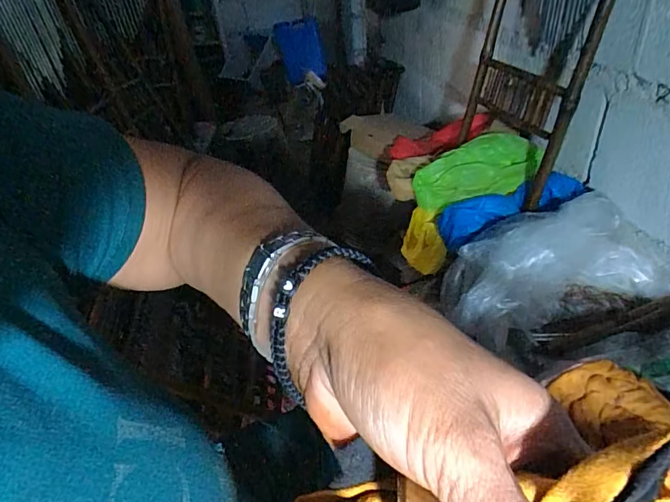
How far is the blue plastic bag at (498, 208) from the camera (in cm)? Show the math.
Edges: (440, 237), (576, 179)
True size ≈ 28.2 cm
Size in the image = √((576 - 440)² + (237 - 179)²) = 148 px
Focal length ≈ 430 px
Depth = focal length × true size / size in the image = 430 × 28.2 / 148 = 81.9 cm
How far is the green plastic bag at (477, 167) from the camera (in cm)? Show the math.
Edges: (411, 185), (543, 150)
True size ≈ 27.9 cm
Size in the image = √((543 - 411)² + (185 - 150)²) = 137 px
Depth = focal length × true size / size in the image = 430 × 27.9 / 137 = 87.6 cm
